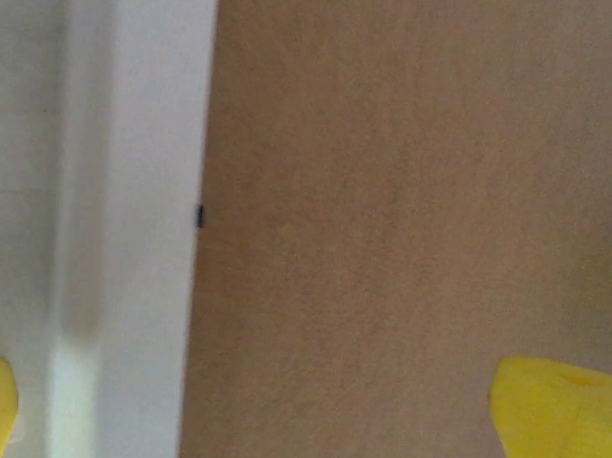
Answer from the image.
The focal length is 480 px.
wrist camera vertical offset from the tool axis to the brown backing board at 422,173
(Unit: cm) Digits only. Positive means up.
1.3
Can you tell how far the brown backing board at 422,173 is from the camera? (Unit: cm) Digits only.
15.4
In image terms, is the brown backing board at 422,173 left of the end effector?
No
